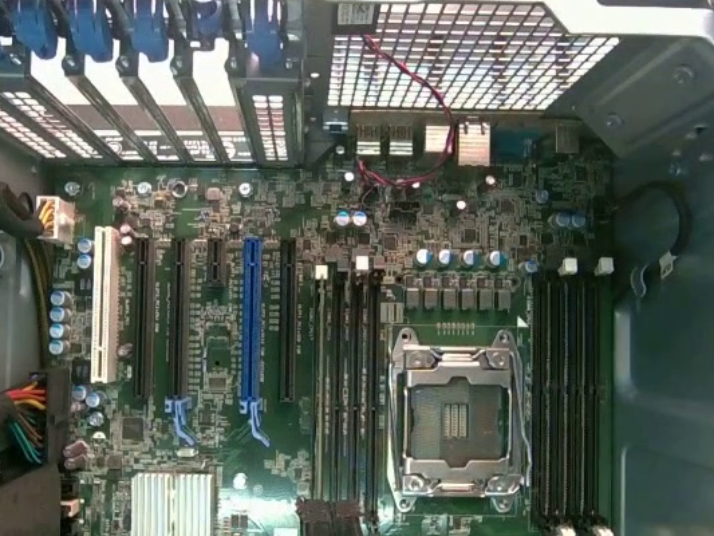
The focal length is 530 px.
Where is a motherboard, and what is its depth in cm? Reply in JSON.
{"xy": [283, 335], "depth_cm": 29.3}
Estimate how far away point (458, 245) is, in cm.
30.3
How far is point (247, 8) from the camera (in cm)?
17.8
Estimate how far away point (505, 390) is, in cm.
29.7
